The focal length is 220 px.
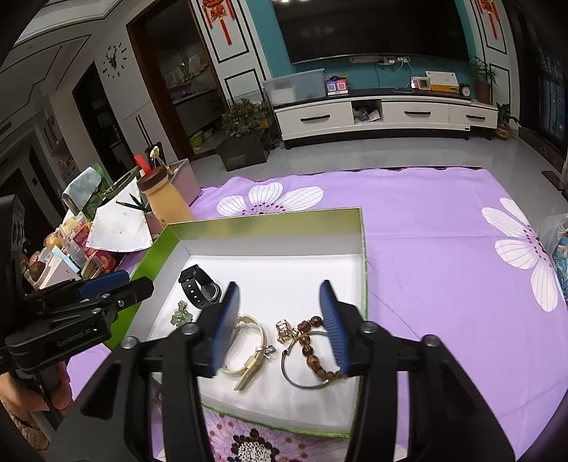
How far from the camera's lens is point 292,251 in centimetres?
28.0

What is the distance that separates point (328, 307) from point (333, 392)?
0.403ft

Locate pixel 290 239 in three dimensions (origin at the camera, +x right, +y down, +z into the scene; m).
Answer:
(0.012, 0.011, 0.267)

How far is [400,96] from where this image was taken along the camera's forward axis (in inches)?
48.20

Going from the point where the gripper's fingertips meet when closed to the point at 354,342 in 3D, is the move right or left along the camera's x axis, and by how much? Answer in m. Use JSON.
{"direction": "right", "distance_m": 0.026}

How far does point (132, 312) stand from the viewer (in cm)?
22.5

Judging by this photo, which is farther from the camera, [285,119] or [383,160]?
[285,119]

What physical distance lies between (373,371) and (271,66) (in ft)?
6.941

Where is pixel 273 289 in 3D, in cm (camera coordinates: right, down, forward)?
(-0.9, 7.1, 25.8)

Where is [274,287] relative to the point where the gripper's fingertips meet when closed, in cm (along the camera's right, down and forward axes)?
(-0.9, 3.2, 13.2)

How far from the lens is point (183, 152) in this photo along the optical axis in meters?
2.460

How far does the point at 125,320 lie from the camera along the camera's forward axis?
0.211 metres

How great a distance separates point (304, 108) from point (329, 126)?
0.814ft

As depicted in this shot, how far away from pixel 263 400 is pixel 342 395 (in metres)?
0.073

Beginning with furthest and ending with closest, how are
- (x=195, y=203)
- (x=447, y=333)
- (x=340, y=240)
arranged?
1. (x=195, y=203)
2. (x=340, y=240)
3. (x=447, y=333)

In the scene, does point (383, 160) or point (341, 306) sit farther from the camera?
point (383, 160)

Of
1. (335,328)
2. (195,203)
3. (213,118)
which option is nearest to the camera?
(335,328)

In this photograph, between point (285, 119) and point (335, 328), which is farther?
point (285, 119)

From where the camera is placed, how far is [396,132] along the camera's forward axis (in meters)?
1.453

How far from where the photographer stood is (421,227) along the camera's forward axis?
10.32 inches

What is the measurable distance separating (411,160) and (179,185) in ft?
4.571

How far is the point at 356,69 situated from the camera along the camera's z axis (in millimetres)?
1407

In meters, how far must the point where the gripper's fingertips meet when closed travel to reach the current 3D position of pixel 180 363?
0.081

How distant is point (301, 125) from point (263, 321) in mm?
1666

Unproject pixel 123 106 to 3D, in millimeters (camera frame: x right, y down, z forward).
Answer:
(-2051, -1620, 1922)

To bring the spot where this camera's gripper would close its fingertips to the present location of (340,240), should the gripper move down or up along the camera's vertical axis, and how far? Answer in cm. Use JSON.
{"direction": "up", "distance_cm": 2.5}

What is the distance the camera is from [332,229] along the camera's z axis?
24.2cm
